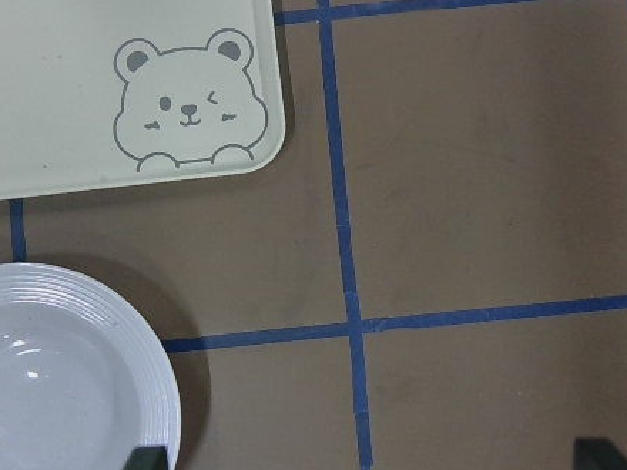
Q: Checking: how far is the surface at (39, 430) from my camera right now? Use a full sentence.
A: The surface at (39, 430) appears at a camera distance of 19.4 in.
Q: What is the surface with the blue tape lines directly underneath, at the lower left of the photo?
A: The brown surface is under a white round plate at the lower left.
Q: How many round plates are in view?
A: One plate
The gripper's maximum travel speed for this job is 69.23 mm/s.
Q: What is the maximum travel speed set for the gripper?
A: 69.23 mm/s
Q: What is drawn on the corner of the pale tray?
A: A grey outline of a winking cartoon bear is drawn on it.
Q: I want to know how far the round plate at (9, 402) is from the camera. Use a full sentence.
A: The camera sees the round plate at (9, 402) at a depth of 19.4 in.
